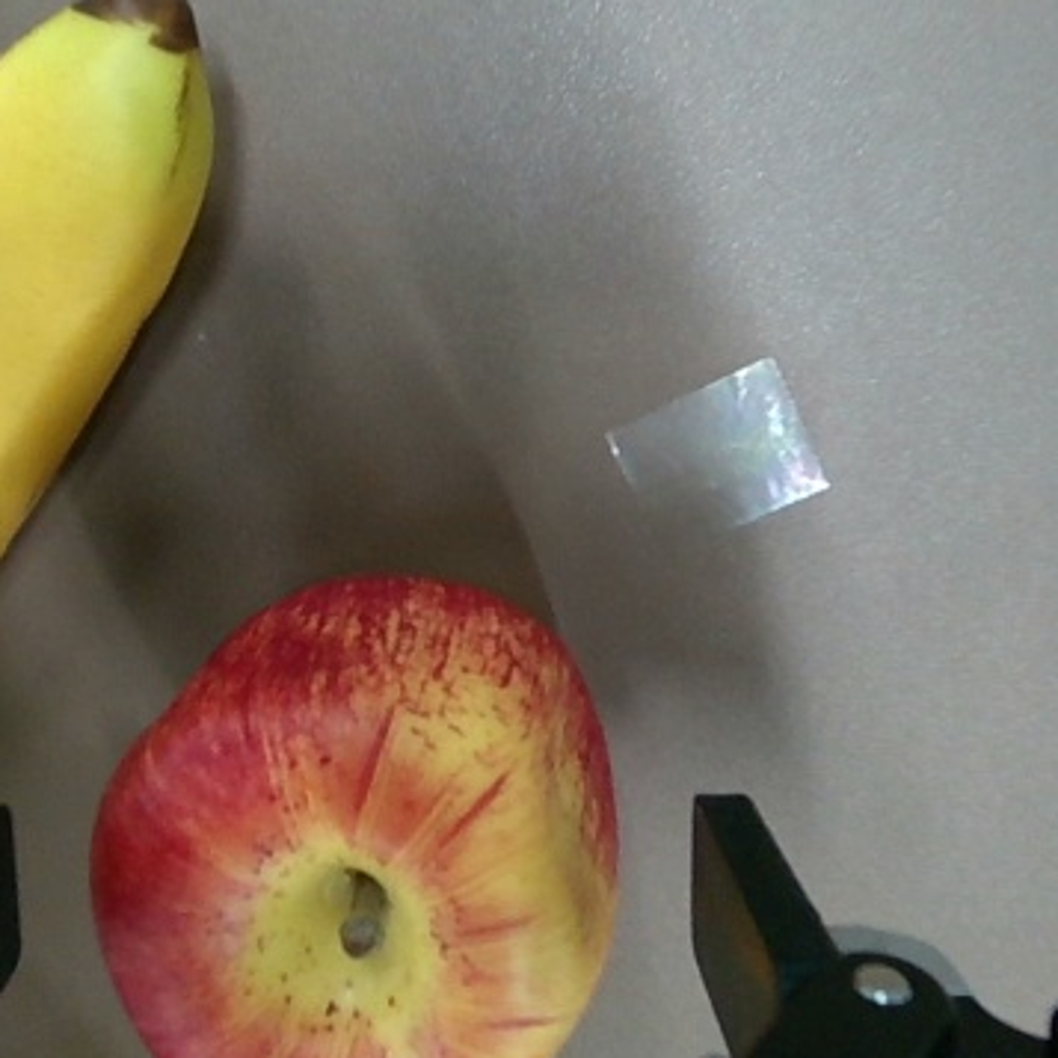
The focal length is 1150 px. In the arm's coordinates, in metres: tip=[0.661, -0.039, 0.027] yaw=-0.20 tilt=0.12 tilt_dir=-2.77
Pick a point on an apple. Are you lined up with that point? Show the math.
Apple: at (354, 852)
Spot straight below the gripper: (360, 826)
Offset right in the picture ≈ 0.003 m
Offset up in the picture ≈ 0.011 m (as if seen from straight overhead; perspective puts the point's pixel below the landing spot)
Picture right, in the arm's axes = (cos(yaw), sin(yaw)) = (cos(-0.20), sin(-0.20)) = (0.980, -0.199)
Picture up, in the arm's axes = (-sin(yaw), cos(yaw)) = (0.199, 0.980)
Move = offset right × picture right + offset up × picture up = 0.003 × (0.980, -0.199) + 0.011 × (0.199, 0.980) = (0.005, 0.010) m
Target = tip + move = (0.661, -0.039) + (0.005, 0.010) = (0.666, -0.029) m
Distance to move = √(0.005² + 0.010²) = 0.011 m
Lined up (within 0.02 m)? 0.011 < 0.02, so yes
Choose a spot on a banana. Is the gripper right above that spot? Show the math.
Banana: at (13, 274)
Spot straight below the gripper: (360, 826)
Offset right in the picture ≈ -0.045 m
Offset up in the picture ≈ 0.081 m
Picture right, in the arm's axes = (cos(yaw), sin(yaw)) = (cos(-0.20), sin(-0.20)) = (0.980, -0.199)
Picture up, in the arm's axes = (-sin(yaw), cos(yaw)) = (0.199, 0.980)
Move = offset right × picture right + offset up × picture up = -0.045 × (0.980, -0.199) + 0.081 × (0.199, 0.980) = (-0.028, 0.088) m
Target = tip + move = (0.661, -0.039) + (-0.028, 0.088) = (0.633, 0.049) m
Distance to move = √((-0.028)² + 0.088²) = 0.092 m
Lined up (within 0.02 m)? 0.092 ≥ 0.02, so no
